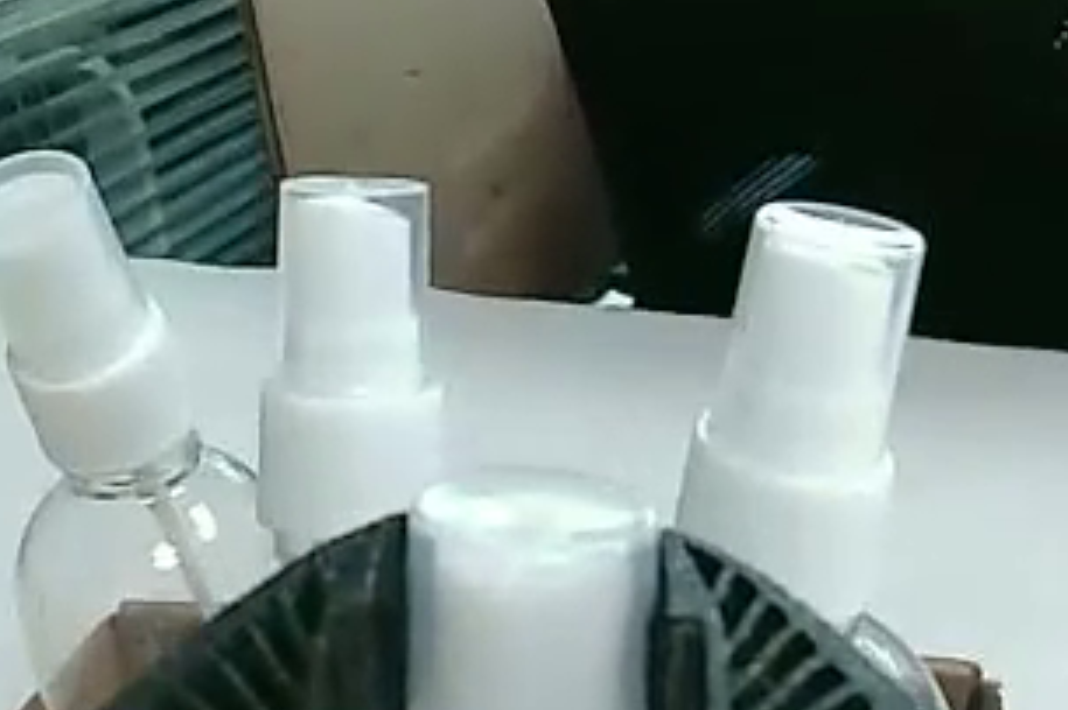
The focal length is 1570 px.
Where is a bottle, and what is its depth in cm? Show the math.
Pixel: (141, 519)
Edges: (43, 152), (149, 598)
Span in the image = sqrt((149 - 43)^2 + (598 - 152)^2) = 458 px
Real span: about 6.5 cm
Distance from the camera = focal length * real span / span in the image = 1570 * 6.5 / 458 = 22.3 cm
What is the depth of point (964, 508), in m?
0.440
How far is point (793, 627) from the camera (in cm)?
12.1
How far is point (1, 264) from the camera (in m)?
0.204
